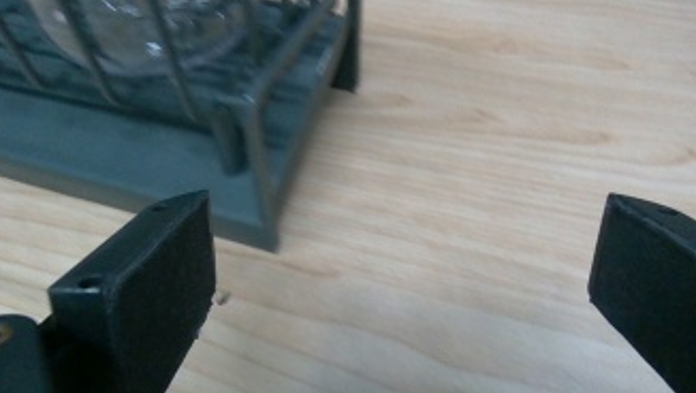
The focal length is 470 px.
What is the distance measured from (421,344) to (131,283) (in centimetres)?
9.2

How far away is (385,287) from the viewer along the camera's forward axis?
0.147 metres

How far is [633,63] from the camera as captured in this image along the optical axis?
0.224 m

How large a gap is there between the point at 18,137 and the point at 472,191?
0.560ft

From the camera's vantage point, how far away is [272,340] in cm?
13.6

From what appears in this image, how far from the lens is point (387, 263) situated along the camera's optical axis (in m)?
0.152

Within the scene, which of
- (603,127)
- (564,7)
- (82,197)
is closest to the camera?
(82,197)

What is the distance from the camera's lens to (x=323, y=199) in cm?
17.1

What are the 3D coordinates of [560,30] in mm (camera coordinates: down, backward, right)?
(-89, -246, 114)

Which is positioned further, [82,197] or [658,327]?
[82,197]

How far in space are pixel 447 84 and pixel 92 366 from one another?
0.618 feet

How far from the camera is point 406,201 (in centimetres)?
16.9

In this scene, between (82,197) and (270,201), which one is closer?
(270,201)

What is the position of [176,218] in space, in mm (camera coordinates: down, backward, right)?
(4, -79, -29)

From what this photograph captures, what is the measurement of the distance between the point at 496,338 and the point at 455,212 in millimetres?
47

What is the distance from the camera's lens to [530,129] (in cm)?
19.4

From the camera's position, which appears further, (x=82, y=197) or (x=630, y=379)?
(x=82, y=197)

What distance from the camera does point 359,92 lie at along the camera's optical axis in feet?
0.697

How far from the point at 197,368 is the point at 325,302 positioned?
0.041 metres

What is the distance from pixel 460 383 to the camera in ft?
0.417

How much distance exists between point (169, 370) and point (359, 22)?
0.155 meters

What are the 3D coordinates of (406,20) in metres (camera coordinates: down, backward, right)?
(-0.097, -0.256, 0.033)

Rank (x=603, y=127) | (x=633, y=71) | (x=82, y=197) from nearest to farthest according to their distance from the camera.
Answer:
(x=82, y=197), (x=603, y=127), (x=633, y=71)
